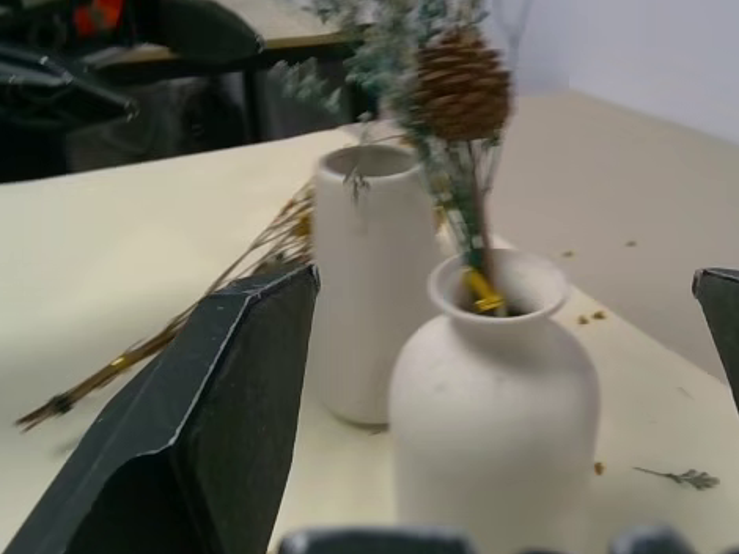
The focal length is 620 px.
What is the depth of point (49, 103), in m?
0.203
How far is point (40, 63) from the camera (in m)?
0.205
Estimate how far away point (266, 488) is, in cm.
7.6
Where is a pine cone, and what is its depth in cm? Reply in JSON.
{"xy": [463, 93], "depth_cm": 19.6}
